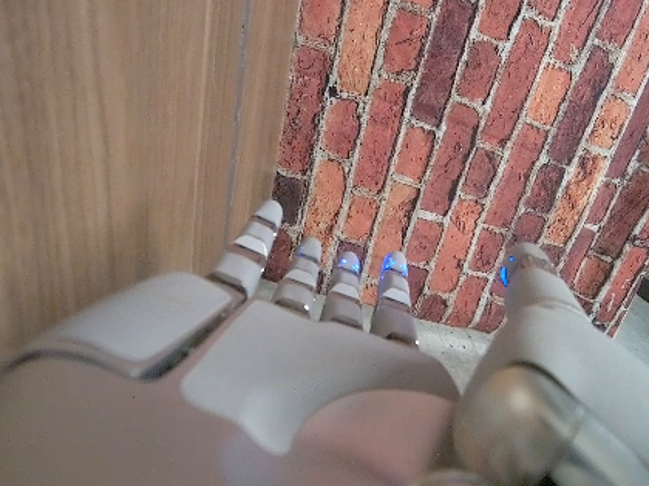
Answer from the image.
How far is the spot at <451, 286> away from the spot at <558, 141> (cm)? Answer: 33.0
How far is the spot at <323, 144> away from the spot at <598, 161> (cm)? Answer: 53.0
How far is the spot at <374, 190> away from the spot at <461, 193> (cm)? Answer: 16.8
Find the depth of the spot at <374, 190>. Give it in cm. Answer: 63.3
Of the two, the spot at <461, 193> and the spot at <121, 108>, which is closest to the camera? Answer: spot at <121, 108>
